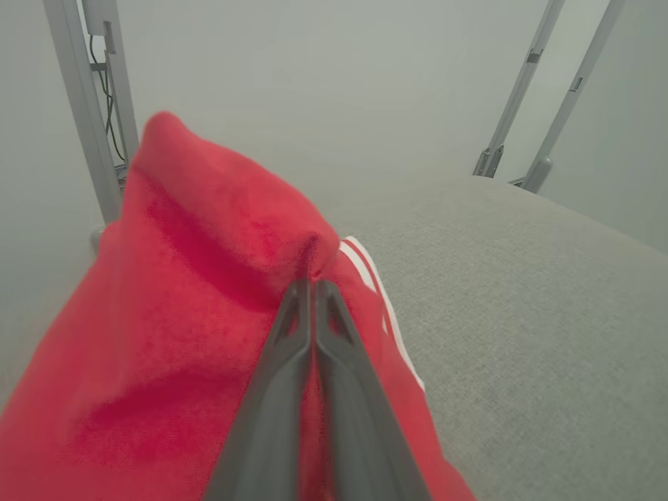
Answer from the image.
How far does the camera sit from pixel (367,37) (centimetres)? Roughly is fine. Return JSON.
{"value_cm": 63}
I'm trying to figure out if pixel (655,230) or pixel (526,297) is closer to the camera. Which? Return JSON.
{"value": "pixel (526,297)"}
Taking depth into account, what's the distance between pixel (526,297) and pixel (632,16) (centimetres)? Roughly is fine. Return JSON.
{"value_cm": 89}
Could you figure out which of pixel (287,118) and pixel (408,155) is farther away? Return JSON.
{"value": "pixel (408,155)"}
